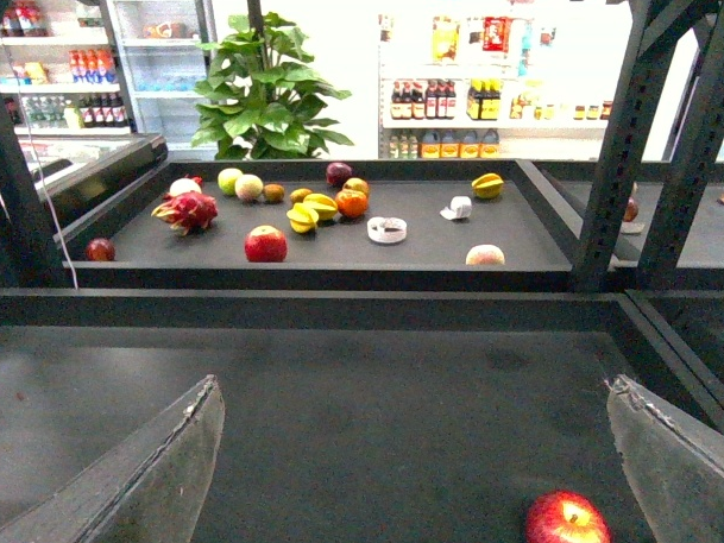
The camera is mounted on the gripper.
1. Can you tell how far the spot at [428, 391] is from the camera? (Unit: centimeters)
Roughly 72 cm.
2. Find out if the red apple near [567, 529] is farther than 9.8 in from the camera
Yes
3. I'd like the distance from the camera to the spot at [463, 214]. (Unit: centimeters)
Around 123 cm.
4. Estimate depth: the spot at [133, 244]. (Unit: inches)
The depth is 44 in.
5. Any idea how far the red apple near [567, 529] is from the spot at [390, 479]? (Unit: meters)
I get 0.21 m.
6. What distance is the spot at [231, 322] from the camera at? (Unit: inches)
Somewhere near 34 in.
